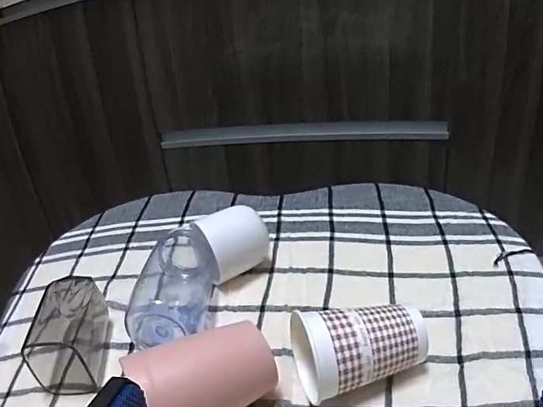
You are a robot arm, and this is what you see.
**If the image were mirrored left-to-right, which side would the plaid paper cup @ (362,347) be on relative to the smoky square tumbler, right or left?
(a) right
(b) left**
b

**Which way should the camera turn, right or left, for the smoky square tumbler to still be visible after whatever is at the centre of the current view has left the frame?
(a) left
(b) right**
a

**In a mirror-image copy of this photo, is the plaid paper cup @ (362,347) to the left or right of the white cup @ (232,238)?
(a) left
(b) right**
a

